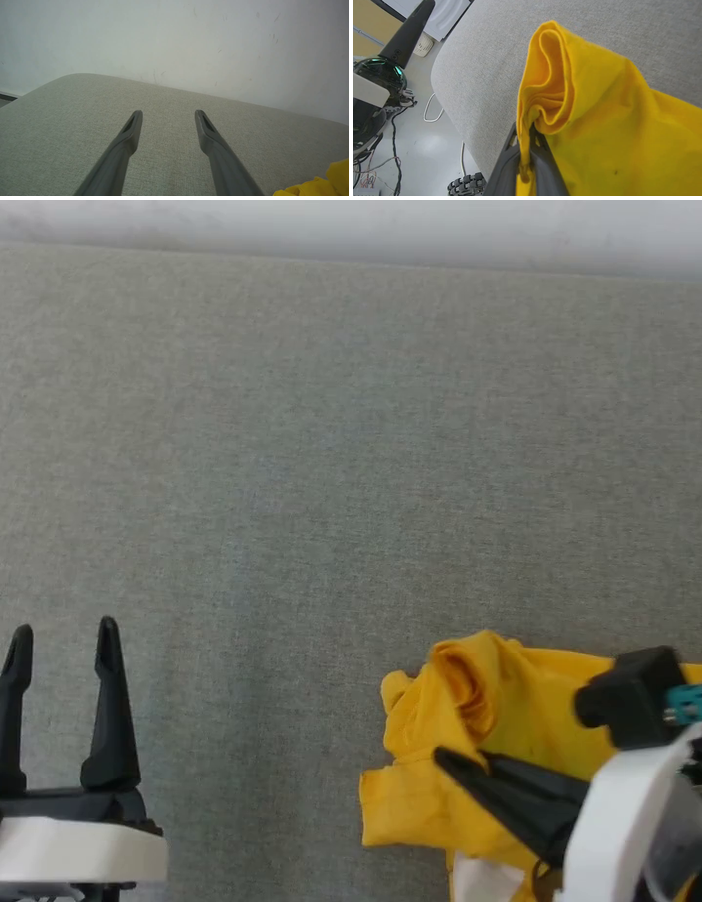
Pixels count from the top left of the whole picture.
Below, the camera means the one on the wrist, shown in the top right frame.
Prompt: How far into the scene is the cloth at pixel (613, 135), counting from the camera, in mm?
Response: 127 millimeters

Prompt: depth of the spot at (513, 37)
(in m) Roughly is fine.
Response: 0.26 meters

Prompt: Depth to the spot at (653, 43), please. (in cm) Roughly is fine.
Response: 15 centimeters

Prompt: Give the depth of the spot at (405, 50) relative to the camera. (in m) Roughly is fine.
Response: 0.18 meters

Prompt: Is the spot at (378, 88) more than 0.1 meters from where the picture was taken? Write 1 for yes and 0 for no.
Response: 1

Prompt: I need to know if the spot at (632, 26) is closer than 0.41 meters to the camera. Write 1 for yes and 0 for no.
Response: 1

